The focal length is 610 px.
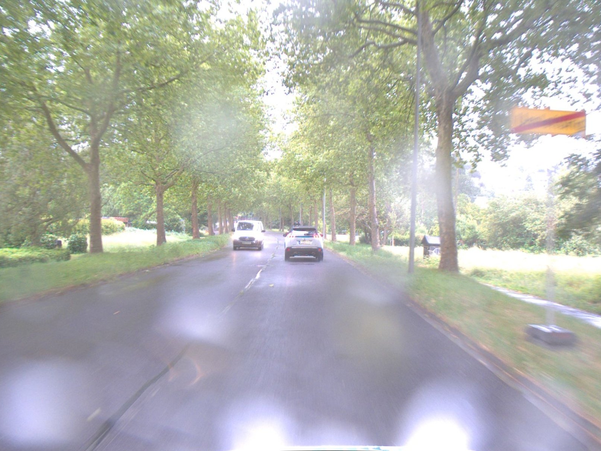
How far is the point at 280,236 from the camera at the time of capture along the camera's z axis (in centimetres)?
2683

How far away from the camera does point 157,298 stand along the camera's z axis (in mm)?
12872

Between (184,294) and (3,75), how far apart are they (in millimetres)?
9567

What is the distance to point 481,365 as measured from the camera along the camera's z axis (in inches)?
272

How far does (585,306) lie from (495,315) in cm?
1505

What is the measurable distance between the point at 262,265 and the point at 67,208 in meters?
20.2

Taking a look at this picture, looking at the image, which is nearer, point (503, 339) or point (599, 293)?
point (503, 339)

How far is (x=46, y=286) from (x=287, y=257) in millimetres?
14405

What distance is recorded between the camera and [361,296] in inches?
533

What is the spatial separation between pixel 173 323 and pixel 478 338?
4.64 meters

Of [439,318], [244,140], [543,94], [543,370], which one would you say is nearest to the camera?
[543,370]

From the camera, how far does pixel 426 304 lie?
11785 mm

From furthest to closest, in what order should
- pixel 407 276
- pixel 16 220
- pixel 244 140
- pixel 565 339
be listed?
pixel 244 140 > pixel 16 220 > pixel 407 276 > pixel 565 339

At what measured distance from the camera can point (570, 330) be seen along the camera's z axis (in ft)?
28.0

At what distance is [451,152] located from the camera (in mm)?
23169

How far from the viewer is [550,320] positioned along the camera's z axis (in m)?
9.34

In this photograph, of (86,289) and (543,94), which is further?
(543,94)

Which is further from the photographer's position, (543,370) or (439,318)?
(439,318)

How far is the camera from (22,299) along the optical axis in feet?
38.5

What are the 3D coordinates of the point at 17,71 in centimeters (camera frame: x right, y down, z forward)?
(-924, -479, 2022)

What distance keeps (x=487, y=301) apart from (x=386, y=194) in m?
39.1

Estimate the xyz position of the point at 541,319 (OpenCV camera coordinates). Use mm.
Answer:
(3874, 1448, 9618)

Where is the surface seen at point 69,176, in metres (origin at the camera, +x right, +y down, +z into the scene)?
(-13.11, -2.65, 35.04)
